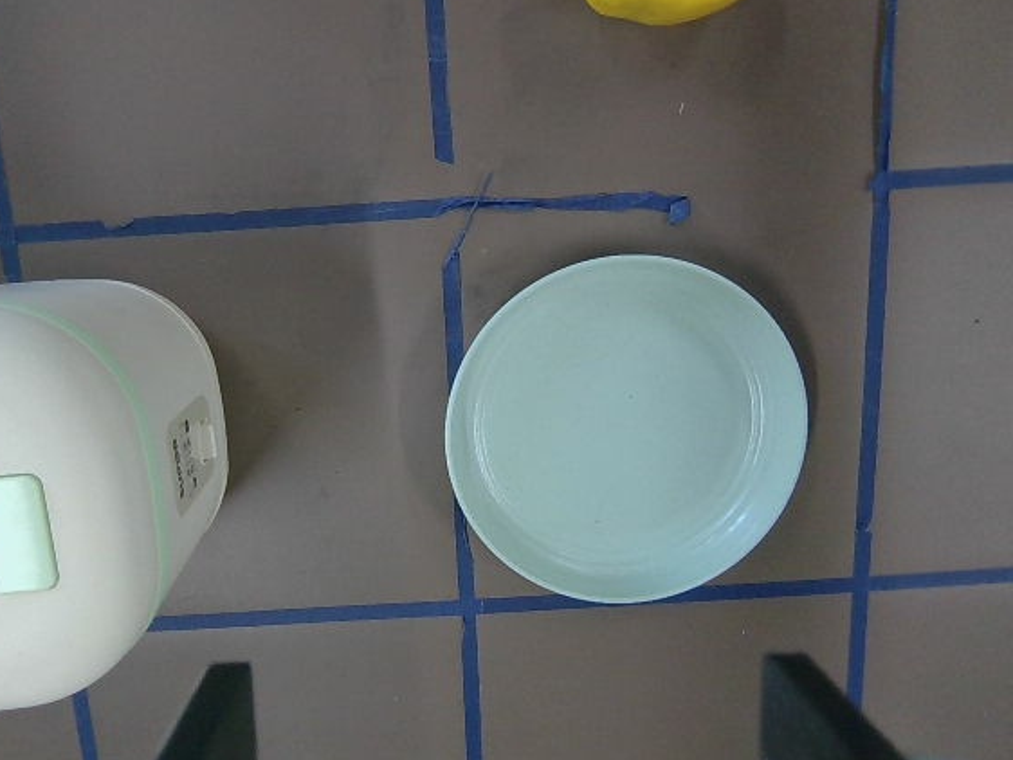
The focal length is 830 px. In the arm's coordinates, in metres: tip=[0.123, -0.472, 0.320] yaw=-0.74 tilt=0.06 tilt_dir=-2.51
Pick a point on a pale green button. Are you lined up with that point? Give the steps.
Pale green button: pixel (9, 505)
Where the gripper would land: (469, 398)
Error right in the image ≈ -0.169 m
Error up in the image ≈ -0.006 m
Image right, in the arm's axes = (cos(yaw), sin(yaw)) = (cos(-0.74), sin(-0.74)) = (0.738, -0.674)
Image up, in the arm's axes = (-sin(yaw), cos(yaw)) = (0.674, 0.738)
Move = error right · image right + error up · image up = -0.169 · (0.738, -0.674) + (-0.006) · (0.674, 0.738) = (-0.129, 0.109) m
New position = tip + move = (0.123, -0.472) + (-0.129, 0.109) = (-0.006, -0.363) m
Distance to move = √((-0.129)² + 0.109²) = 0.169 m
Lined up (within 0.02 m)? 0.169 ≥ 0.02, so no
